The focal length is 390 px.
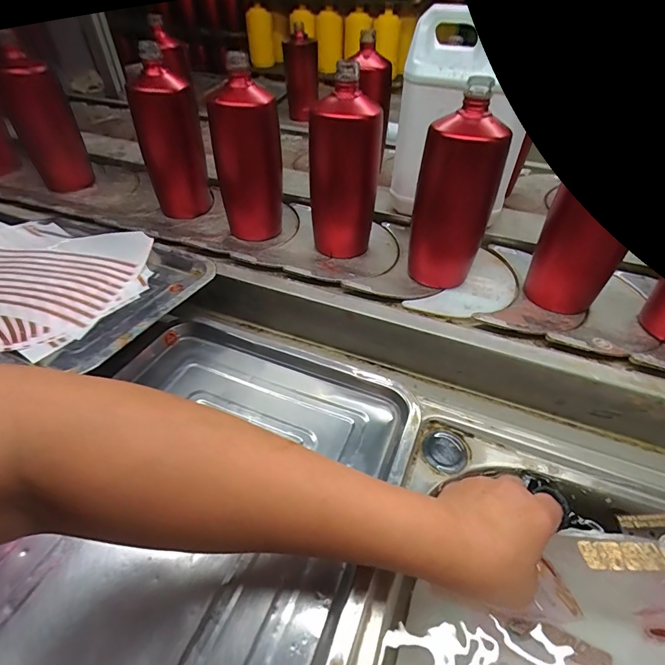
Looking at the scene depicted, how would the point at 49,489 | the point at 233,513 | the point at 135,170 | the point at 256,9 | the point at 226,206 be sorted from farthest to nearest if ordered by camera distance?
the point at 256,9 > the point at 135,170 > the point at 226,206 > the point at 233,513 > the point at 49,489

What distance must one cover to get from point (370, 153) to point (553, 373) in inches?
11.90

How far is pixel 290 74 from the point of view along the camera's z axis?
1006 millimetres

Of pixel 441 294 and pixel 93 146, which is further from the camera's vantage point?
pixel 93 146

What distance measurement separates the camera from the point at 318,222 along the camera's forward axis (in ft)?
1.63

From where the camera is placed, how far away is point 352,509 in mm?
202

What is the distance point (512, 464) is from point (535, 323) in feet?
0.54

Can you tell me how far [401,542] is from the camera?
20.4 centimetres

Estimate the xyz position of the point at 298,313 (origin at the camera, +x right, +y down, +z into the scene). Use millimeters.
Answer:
(-41, -23, 466)

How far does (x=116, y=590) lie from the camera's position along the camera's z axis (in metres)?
0.26

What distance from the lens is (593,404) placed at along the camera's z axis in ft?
1.22

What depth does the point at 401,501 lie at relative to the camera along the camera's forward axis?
22.3 centimetres

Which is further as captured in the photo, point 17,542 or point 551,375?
point 551,375

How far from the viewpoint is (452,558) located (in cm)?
21.4

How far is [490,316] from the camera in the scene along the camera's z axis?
426 mm

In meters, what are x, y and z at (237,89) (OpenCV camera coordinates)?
(-0.111, -0.282, 0.451)

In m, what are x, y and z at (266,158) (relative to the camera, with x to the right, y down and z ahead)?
(-0.083, -0.220, 0.491)

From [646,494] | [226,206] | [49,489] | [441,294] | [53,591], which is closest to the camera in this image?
[49,489]

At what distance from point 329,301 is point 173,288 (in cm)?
16.7

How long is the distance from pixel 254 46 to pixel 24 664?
1.58 meters

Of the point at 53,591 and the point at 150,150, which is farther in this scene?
the point at 150,150

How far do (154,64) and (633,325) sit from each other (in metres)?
0.70

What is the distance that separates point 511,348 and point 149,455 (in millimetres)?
330
